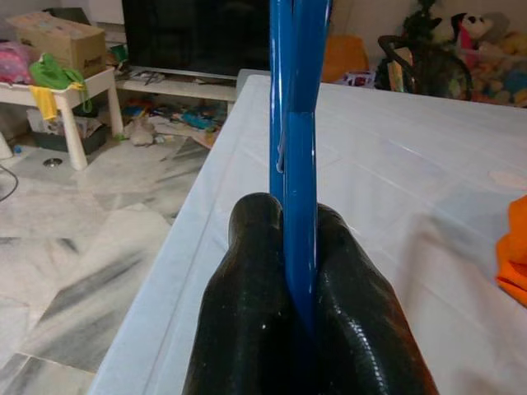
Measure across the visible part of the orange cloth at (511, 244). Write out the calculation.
Real span ≈ 7.2 cm
Endpoints: (511, 203), (511, 295)
Span in the image = 295 − 203 = 92 px
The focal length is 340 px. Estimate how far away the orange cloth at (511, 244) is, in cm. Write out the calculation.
Depth = focal length × real span ÷ span in the image = 340 × 7.2 ÷ 92 = 26.6 cm
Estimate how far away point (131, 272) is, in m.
1.157
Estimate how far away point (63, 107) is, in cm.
149.9
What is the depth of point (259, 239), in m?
0.072
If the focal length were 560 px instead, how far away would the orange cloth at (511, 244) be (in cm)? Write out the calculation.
Depth = focal length × real span ÷ span in the image = 560 × 7.2 ÷ 92 = 43.8 cm
